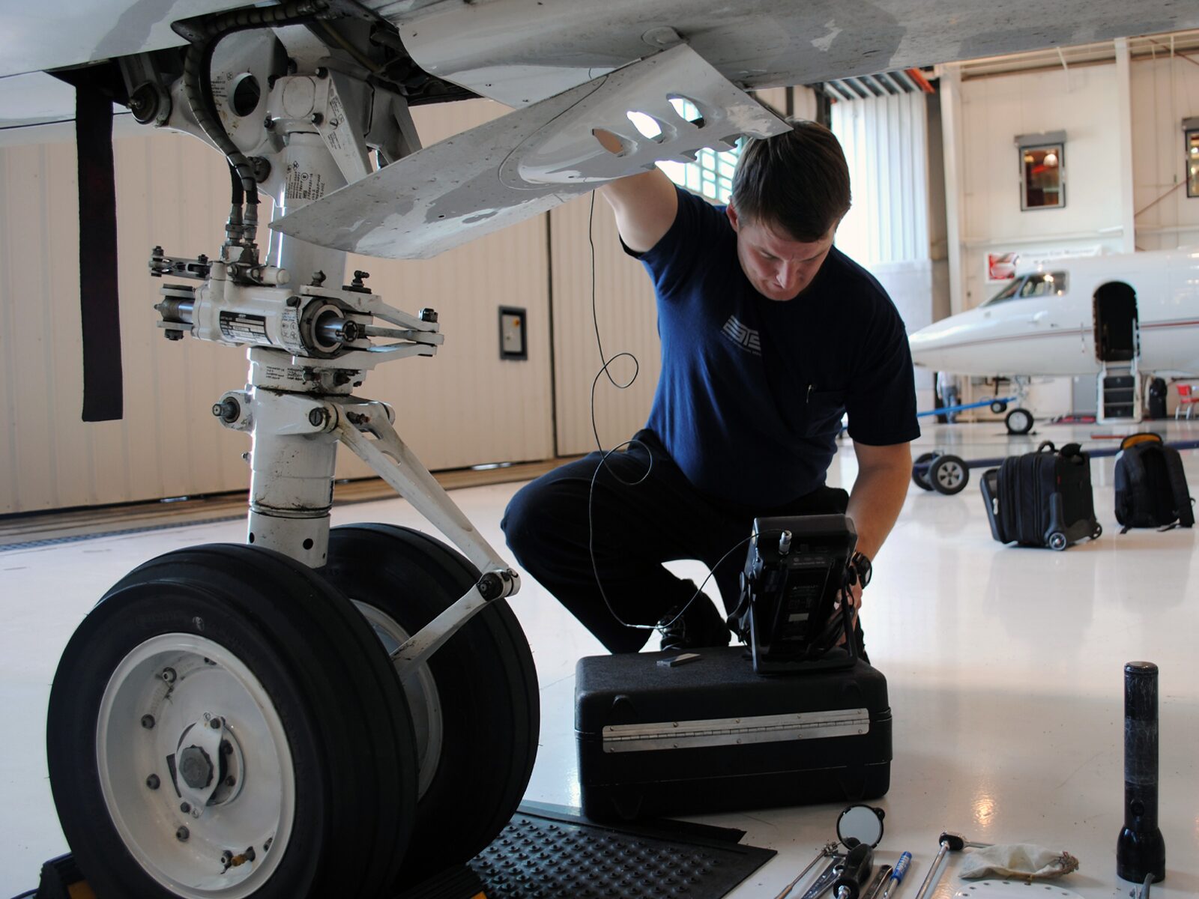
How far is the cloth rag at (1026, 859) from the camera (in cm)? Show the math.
Edge pixels: (964, 861), (1078, 862)
Physical size ≈ 15.4 cm
Size in the image = sqrt((1078 - 964)^2 + (862 - 861)^2) = 114 px
Focal length ≈ 970 px
Depth = focal length * physical size / size in the image = 970 * 15.4 / 114 = 131.0 cm
